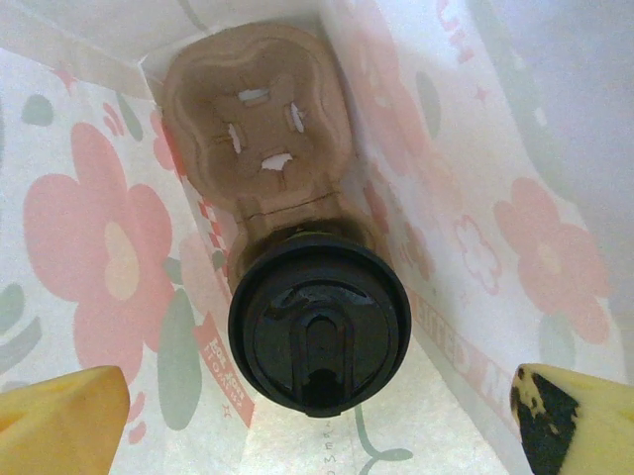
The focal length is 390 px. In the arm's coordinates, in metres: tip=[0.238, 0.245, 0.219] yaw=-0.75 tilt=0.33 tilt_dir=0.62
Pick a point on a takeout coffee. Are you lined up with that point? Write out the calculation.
Takeout coffee: pixel (319, 337)
Spot straight below the gripper: (305, 294)
Error right in the picture ≈ 0.006 m
Error up in the picture ≈ -0.021 m
Picture right, in the arm's axes = (cos(yaw), sin(yaw)) = (cos(-0.75), sin(-0.75)) = (0.732, -0.682)
Picture up, in the arm's axes = (-sin(yaw), cos(yaw)) = (0.682, 0.732)
Move = error right × picture right + error up × picture up = 0.006 × (0.732, -0.682) + (-0.021) × (0.682, 0.732) = (-0.010, -0.019) m
Target = tip + move = (0.238, 0.245) + (-0.010, -0.019) = (0.228, 0.226) m
Distance to move = √((-0.010)² + (-0.019)²) = 0.021 m
Lined up (within 0.02 m)? 0.021 ≥ 0.02, so no
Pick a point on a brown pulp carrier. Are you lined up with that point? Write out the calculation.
Brown pulp carrier: pixel (260, 119)
Spot straight below the gripper: (305, 294)
Error right in the picture ≈ -0.026 m
Error up in the picture ≈ 0.095 m
Picture right, in the arm's axes = (cos(yaw), sin(yaw)) = (cos(-0.75), sin(-0.75)) = (0.732, -0.682)
Picture up, in the arm's axes = (-sin(yaw), cos(yaw)) = (0.682, 0.732)
Move = error right × picture right + error up × picture up = -0.026 × (0.732, -0.682) + 0.095 × (0.682, 0.732) = (0.046, 0.087) m
Target = tip + move = (0.238, 0.245) + (0.046, 0.087) = (0.284, 0.332) m
Distance to move = √(0.046² + 0.087²) = 0.098 m
Lined up (within 0.02 m)? 0.098 ≥ 0.02, so no
